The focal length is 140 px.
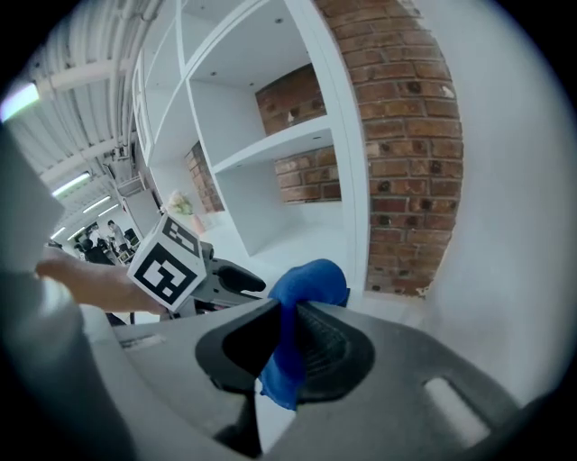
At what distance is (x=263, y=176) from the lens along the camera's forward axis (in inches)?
15.47

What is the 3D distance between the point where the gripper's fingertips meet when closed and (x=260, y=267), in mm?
226

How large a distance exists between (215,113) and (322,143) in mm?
261

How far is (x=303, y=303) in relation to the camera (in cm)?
9.9

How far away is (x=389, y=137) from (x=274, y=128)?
394 mm

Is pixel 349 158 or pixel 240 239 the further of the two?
pixel 240 239

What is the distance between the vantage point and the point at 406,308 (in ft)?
1.54

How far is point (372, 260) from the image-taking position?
0.51m

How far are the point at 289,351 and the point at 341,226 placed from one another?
35.7cm

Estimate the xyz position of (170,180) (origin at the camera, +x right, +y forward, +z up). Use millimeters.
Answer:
(-723, 644, 304)

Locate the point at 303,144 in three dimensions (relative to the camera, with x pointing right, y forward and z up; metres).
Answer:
(0.025, 0.221, 0.155)

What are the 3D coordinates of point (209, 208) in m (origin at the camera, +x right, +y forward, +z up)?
(-0.620, 0.958, 0.170)

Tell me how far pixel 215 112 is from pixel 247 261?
38.6cm

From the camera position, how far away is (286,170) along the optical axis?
1.698ft

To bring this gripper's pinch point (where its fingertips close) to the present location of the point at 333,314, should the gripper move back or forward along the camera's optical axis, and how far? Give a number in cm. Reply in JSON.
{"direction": "back", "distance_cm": 3.0}

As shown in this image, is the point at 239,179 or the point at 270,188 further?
the point at 270,188

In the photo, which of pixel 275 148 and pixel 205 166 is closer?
pixel 275 148

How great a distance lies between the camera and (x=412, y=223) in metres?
0.37

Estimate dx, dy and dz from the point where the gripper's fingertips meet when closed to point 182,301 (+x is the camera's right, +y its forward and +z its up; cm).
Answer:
(-10.8, 0.7, -2.3)

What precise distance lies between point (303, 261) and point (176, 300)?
9.61 inches

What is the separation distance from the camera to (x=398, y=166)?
319mm

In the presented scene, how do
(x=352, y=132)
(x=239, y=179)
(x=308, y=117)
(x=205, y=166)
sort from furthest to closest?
(x=205, y=166) > (x=308, y=117) > (x=239, y=179) > (x=352, y=132)

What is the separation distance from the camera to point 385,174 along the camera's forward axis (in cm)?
34.9

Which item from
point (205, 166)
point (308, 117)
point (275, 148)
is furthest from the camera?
point (205, 166)

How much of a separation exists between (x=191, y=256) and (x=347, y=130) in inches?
8.56

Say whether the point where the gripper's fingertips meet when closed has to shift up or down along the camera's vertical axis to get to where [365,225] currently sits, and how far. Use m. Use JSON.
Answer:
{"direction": "up", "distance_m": 0.059}

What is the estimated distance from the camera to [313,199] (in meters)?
0.53
